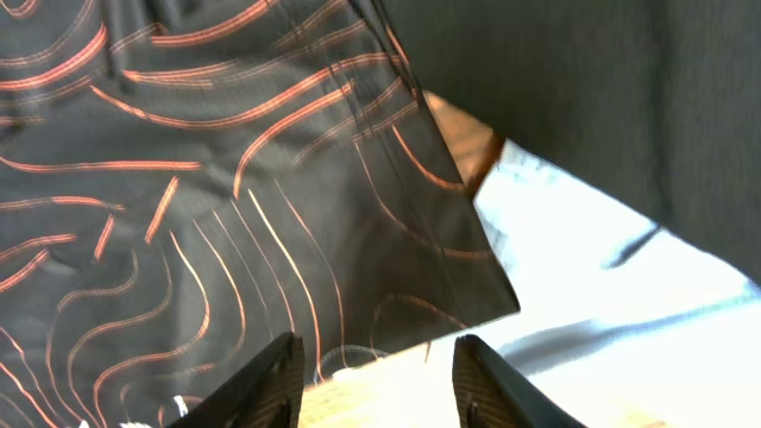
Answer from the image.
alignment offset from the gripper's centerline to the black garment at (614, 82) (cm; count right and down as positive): (7.0, -5.9)
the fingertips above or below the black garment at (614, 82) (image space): below
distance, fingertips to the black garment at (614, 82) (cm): 10.3
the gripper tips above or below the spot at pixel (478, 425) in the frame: above
